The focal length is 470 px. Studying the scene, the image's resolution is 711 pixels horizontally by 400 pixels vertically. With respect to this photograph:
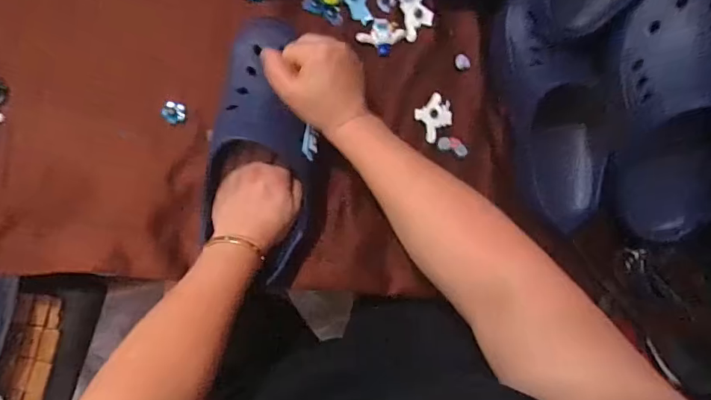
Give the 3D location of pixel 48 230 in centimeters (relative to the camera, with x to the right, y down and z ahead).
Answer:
(-32.8, 3.3, 50.4)

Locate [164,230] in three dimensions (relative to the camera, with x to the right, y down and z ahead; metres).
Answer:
(-0.205, 0.033, 0.507)

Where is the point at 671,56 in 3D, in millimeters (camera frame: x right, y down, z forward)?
(311, -141, 464)

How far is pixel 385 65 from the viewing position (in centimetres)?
57.3

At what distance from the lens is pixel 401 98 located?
0.567 m

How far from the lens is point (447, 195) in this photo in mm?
401

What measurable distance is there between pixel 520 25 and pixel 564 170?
171 mm

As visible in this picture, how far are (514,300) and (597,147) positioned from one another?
0.266 meters

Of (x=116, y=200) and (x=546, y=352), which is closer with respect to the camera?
(x=546, y=352)

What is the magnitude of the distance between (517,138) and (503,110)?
0.041m

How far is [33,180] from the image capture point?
51.1cm

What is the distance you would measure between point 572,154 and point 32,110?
1.968 ft

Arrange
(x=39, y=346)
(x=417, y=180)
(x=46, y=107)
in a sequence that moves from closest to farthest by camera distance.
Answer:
(x=417, y=180) < (x=46, y=107) < (x=39, y=346)

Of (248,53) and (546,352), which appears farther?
(248,53)

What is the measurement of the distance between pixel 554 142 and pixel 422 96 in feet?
0.523

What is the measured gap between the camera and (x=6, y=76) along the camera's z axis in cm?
51.4

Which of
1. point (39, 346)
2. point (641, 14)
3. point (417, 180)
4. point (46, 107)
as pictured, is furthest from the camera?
point (39, 346)

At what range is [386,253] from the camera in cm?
52.4

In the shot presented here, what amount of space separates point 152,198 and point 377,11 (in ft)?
1.129

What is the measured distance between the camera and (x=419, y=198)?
41.2 cm

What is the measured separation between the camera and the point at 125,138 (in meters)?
0.541

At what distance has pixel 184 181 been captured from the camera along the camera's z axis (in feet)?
1.713

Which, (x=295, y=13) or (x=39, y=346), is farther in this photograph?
(x=39, y=346)
